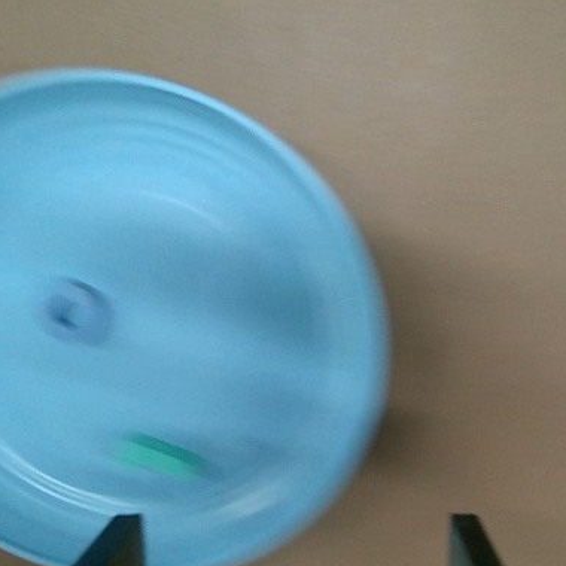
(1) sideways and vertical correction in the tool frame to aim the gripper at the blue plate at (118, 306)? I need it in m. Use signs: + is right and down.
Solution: [-0.076, -0.059]
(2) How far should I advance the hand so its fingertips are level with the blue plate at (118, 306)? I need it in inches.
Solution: 2.8
